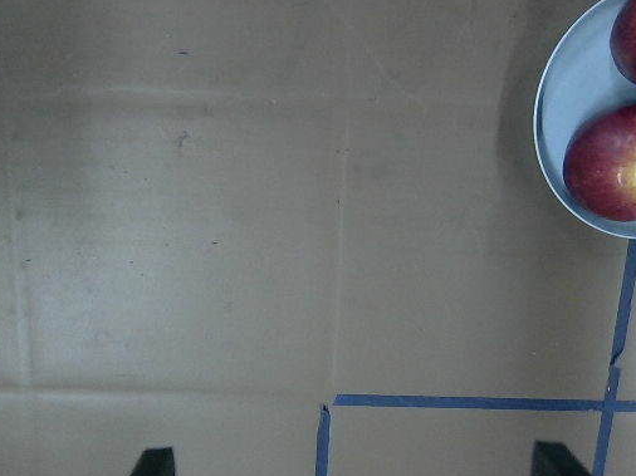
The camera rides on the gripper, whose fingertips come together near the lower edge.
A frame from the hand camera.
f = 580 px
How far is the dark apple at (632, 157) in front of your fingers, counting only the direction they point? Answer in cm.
22.3

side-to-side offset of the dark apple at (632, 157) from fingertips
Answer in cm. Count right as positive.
+19.8

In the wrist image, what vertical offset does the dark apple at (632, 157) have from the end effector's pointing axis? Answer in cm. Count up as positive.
+9.7

